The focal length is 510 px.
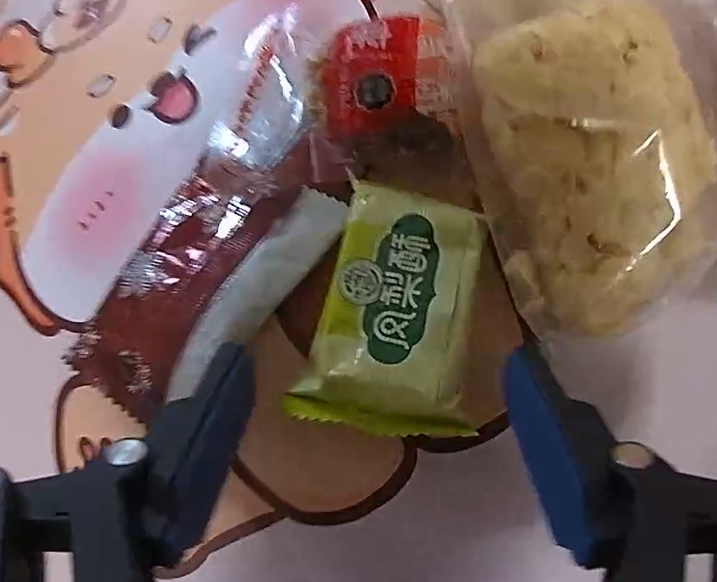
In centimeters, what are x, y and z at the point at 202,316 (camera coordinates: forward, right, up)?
(12.5, -4.0, -0.7)

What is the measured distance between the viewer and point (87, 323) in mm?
144

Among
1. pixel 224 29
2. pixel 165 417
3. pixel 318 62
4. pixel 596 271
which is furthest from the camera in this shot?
pixel 224 29

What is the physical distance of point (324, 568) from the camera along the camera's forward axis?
0.419 feet

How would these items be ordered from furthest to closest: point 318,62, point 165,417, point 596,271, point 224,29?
point 224,29 > point 318,62 > point 596,271 > point 165,417

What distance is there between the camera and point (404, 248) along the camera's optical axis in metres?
0.13

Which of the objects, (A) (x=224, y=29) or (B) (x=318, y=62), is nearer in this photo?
(B) (x=318, y=62)

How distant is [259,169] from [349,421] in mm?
76

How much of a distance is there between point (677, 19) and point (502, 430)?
0.13m

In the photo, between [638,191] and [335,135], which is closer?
[638,191]

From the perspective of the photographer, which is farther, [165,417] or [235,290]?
[235,290]

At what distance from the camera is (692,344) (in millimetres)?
134

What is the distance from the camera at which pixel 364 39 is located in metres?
0.12

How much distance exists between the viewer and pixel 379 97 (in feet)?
0.40

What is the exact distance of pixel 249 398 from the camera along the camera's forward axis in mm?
111

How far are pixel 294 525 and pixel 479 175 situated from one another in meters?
0.10

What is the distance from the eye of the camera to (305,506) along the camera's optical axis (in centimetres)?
13.1

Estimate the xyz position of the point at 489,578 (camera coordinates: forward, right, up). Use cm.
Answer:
(12.5, 3.6, -8.3)

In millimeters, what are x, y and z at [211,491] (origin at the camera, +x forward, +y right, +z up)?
(86, -27, -38)

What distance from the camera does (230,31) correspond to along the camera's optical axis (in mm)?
164

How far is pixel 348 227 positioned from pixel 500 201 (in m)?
0.04

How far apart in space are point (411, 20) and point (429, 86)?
23 mm

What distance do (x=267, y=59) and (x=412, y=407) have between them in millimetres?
122
